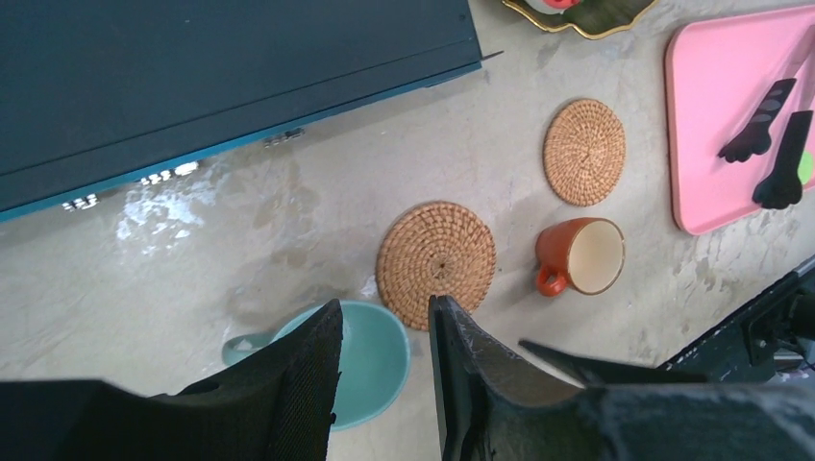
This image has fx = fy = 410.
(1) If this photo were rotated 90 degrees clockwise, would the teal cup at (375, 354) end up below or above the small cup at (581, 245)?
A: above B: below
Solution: A
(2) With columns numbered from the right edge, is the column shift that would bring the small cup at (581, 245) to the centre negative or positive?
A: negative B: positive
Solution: B
